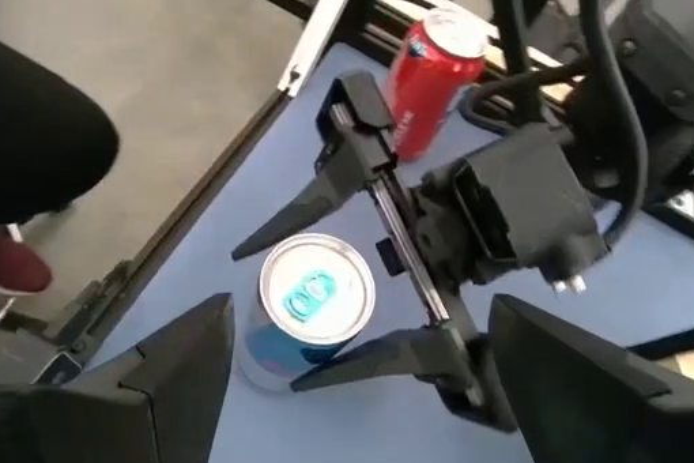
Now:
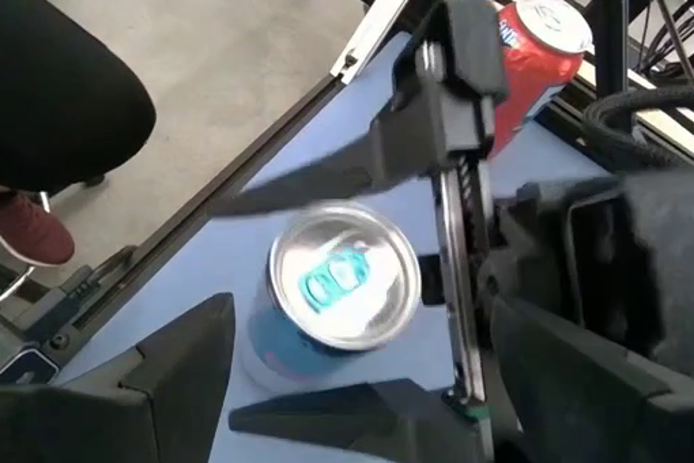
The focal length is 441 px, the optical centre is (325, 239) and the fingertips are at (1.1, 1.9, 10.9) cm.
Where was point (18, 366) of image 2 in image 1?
[53, 367]
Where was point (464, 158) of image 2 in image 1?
[383, 170]
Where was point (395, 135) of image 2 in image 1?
[336, 170]
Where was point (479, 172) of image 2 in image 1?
[396, 176]
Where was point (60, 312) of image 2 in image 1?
[79, 320]
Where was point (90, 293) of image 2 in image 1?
[99, 303]
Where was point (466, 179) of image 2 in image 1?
[388, 182]
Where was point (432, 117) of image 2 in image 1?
[355, 151]
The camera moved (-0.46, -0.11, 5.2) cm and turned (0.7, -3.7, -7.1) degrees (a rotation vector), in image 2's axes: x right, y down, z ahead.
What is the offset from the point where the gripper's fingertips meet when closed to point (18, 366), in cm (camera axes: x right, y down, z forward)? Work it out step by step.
Same point in image 1: (53, 367)
Lens distortion: small
With the camera's turn undone = (53, 367) rotated by (-0.7, 3.7, 7.1) degrees = (77, 336)
Shift in x = 77 - 18 = 59 px
Pixels from centre = 77 - 325 = -248 px
Depth = (focal length * move right - pixels from centre * move ahead) / shift = (441 * (-0.46) - (-248) * 5.2) / 59 = (-202.86 - (-1289.6)) / 59 = 1086.74 / 59 = 18.4 cm
Right of the camera ~ -13.0 cm
Down from the camera ~ 5.4 cm
From the fingertips = (right, down, depth) - fingertips = (-13.0, 5.4, 18.4) - (1.1, 1.9, 10.9) = (-14.1, 3.5, 7.5) cm
Between the fingers? no
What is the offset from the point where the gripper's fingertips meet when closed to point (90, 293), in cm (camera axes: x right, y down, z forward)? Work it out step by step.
Same point in image 1: (99, 303)
Lens distortion: small
With the camera's turn undone = (99, 303) rotated by (-0.7, 3.7, 7.1) degrees = (127, 281)
Shift in x = 127 - 90 = 37 px
Pixels from centre = 127 - 325 = -198 px
Depth = (focal length * move right - pixels from centre * move ahead) / shift = (441 * (-0.46) - (-198) * 5.2) / 37 = (-202.86 - (-1029.6)) / 37 = 826.74 / 37 = 22.3 cm
Right of the camera = (x - centre x) * depth / focal length = (90 - 325) * 22.3 / 441 = -11.9 cm
Down from the camera = (y - centre y) * depth / focal length = (293 - 239) * 22.3 / 441 = 2.7 cm
From the fingertips = (right, down, depth) - fingertips = (-11.9, 2.7, 22.3) - (1.1, 1.9, 10.9) = (-13.0, 0.8, 11.4) cm
Between the fingers? no
